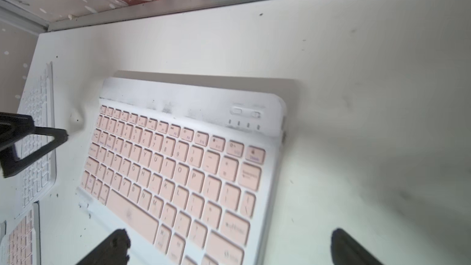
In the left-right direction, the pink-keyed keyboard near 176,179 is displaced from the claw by 4.7 centimetres to the left.
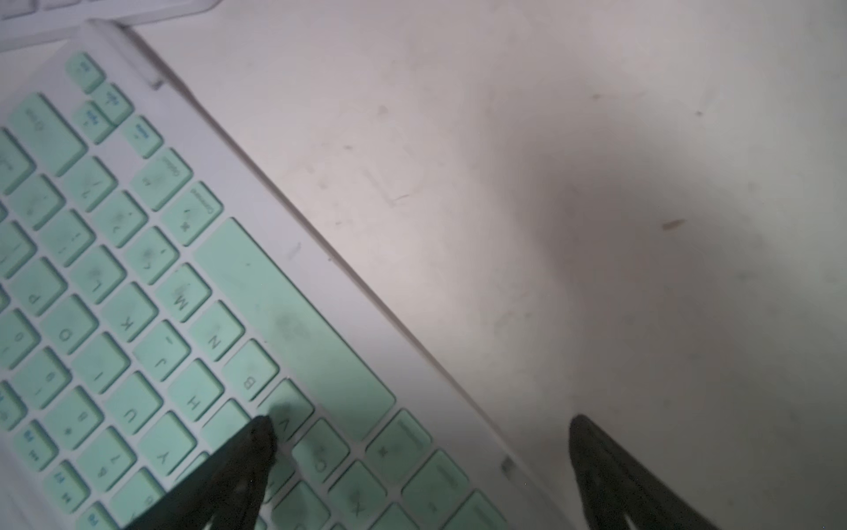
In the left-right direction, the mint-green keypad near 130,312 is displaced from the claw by 9.3 centimetres to the left.
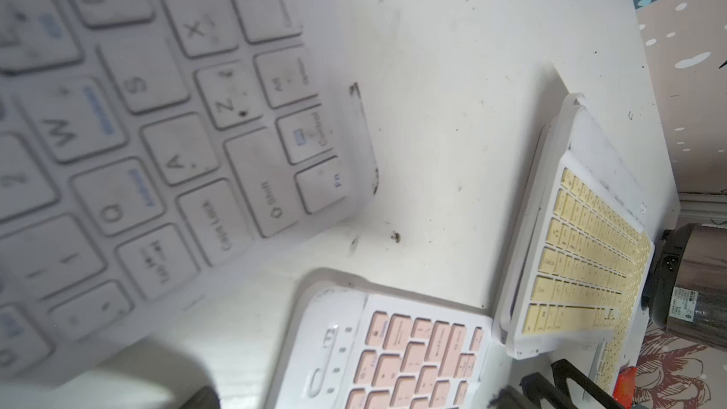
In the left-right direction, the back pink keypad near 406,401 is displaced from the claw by 2.7 centimetres to the right.
